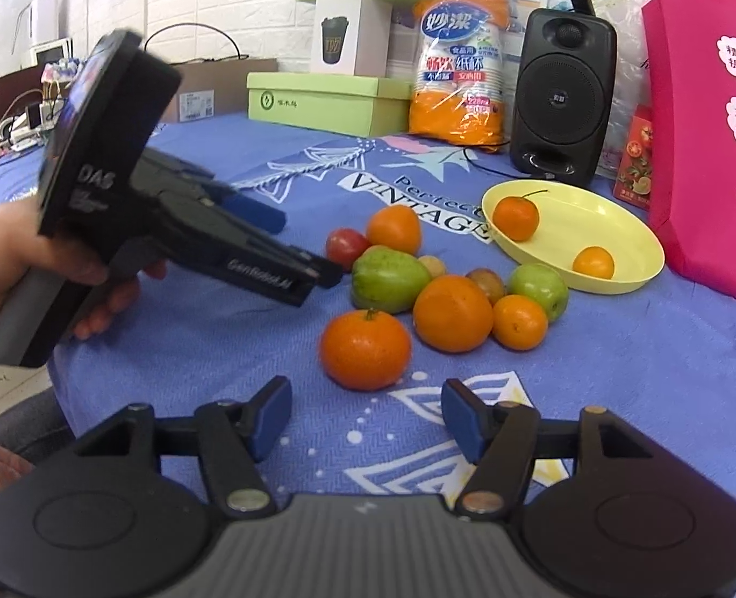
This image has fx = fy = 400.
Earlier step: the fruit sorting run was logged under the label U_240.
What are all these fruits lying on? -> Most of them lie on a table covered with a blue patterned cloth.
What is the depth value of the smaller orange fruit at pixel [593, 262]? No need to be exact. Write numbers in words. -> Twenty-seven centimetres
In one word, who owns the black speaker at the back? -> Unknown
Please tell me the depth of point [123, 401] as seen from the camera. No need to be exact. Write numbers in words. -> Sixteen centimetres
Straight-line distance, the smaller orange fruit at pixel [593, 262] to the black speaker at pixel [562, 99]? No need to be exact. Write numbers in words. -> Twenty-six centimetres
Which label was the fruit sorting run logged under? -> The label U_240
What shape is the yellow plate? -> Round and shallow
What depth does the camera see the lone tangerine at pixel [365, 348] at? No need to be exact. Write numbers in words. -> Seventeen centimetres
